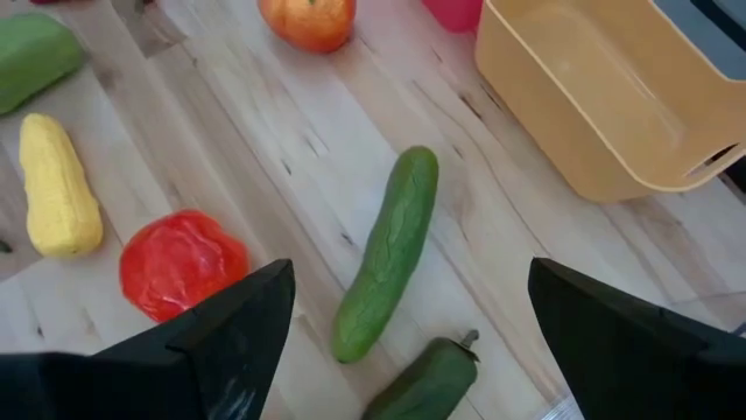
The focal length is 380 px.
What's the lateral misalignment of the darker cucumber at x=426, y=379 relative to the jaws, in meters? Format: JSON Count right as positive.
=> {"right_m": 0.020}
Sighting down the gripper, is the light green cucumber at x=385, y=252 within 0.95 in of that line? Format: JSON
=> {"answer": false}
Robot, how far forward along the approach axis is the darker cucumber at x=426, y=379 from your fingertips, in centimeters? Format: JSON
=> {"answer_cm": 9.7}
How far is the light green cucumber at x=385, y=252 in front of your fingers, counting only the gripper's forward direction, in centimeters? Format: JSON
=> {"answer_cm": 13.3}
